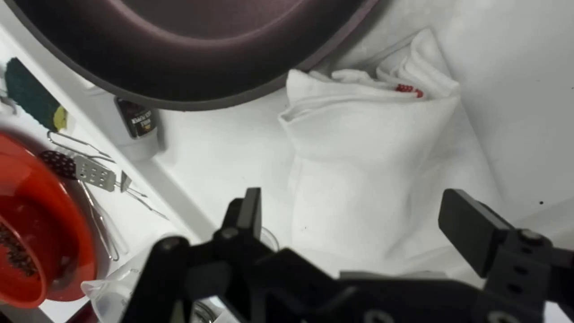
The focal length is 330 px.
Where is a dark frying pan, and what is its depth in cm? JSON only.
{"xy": [192, 55], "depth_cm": 25.1}
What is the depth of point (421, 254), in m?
0.26
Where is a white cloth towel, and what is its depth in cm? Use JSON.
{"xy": [379, 130], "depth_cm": 19.2}
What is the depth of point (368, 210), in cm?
22.4
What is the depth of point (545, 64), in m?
0.20
